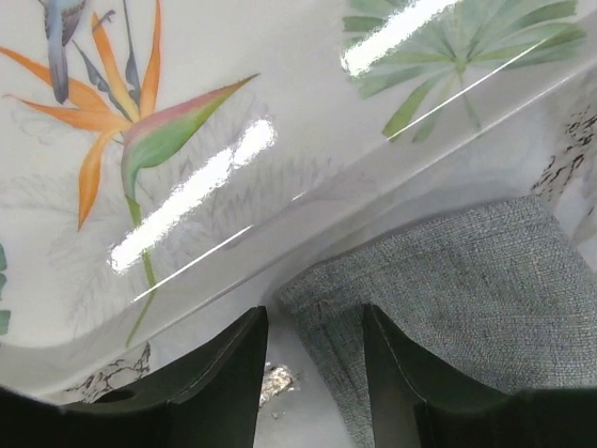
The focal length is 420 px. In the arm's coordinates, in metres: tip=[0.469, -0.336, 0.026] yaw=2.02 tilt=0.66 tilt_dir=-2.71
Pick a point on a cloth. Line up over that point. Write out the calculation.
Cloth: at (488, 286)
Going straight down, the gripper lands at: (312, 314)
Gap right in the picture ≈ 0.060 m
Gap up in the picture ≈ 0.012 m
Picture right, in the arm's axes = (cos(yaw), sin(yaw)) = (cos(2.02), sin(2.02)) = (-0.434, 0.901)
Picture up, in the arm's axes = (-sin(yaw), cos(yaw)) = (-0.901, -0.434)
Move = gap right · picture right + gap up · picture up = 0.060 · (-0.434, 0.901) + 0.012 · (-0.901, -0.434) = (-0.037, 0.049) m
New position = tip + move = (0.469, -0.336) + (-0.037, 0.049) = (0.432, -0.287) m
Distance to move = √((-0.037)² + 0.049²) = 0.061 m
Lined up before the move (within 0.02 m)? 0.061 ≥ 0.02, so no
